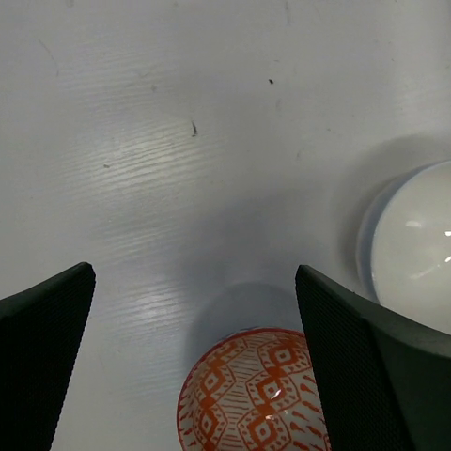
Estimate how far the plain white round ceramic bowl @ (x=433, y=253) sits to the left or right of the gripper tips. 18 cm to the right, roughly.
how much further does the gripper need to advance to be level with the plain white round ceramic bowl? Roughly 9 cm.
